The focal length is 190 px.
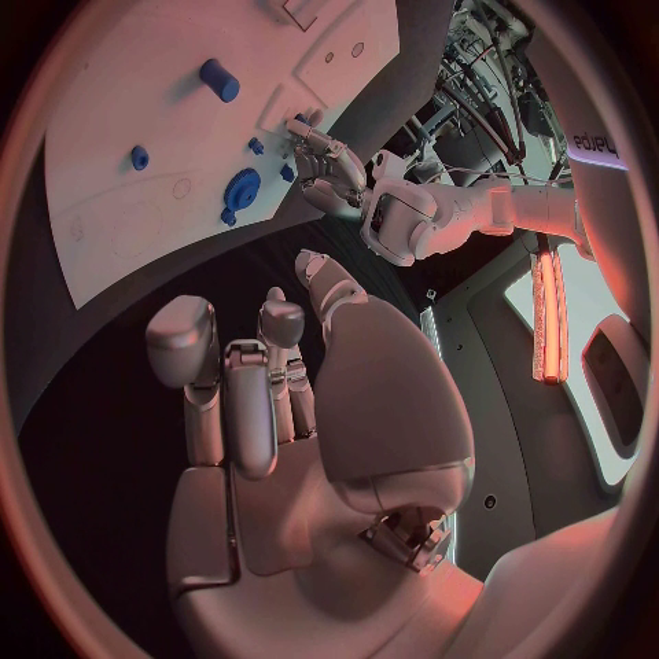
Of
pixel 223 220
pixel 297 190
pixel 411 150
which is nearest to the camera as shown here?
pixel 223 220

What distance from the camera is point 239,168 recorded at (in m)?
0.199

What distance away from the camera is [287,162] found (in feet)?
0.889

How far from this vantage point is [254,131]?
16.6 cm

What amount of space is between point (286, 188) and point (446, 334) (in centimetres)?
229.1

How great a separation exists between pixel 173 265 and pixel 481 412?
6.053 ft

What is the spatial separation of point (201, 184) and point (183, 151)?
6.1cm

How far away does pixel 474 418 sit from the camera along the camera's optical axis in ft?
3.728

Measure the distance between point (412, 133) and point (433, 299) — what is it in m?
1.980

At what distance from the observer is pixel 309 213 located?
0.606m

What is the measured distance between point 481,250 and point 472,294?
634mm

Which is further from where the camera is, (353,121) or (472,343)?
(472,343)

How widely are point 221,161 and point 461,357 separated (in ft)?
7.008

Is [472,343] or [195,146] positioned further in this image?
[472,343]

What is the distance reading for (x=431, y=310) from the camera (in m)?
2.548

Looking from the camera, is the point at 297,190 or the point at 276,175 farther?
the point at 297,190

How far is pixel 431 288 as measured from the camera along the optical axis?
257.7cm

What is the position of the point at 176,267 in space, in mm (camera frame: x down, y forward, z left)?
(-82, 241, 243)

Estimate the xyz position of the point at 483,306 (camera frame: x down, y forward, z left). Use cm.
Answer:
(-20.8, 169.4, -187.6)

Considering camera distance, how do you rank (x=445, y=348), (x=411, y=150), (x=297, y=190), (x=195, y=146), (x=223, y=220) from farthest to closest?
(x=445, y=348), (x=411, y=150), (x=297, y=190), (x=223, y=220), (x=195, y=146)

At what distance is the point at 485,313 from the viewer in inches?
64.19

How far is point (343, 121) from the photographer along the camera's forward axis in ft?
0.902

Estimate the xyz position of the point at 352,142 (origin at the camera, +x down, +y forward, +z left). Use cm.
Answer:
(-37.6, 37.3, -7.0)
